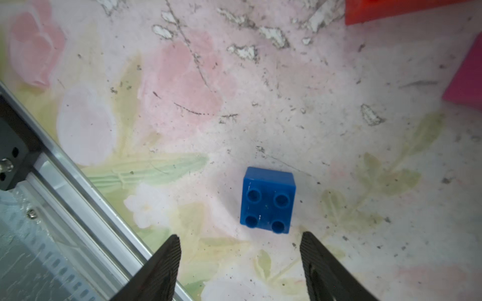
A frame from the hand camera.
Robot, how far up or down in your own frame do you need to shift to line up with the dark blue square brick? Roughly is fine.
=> 15 millimeters up
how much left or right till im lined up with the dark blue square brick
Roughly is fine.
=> 17 millimeters right
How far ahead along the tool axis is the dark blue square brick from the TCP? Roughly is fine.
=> about 16 millimeters
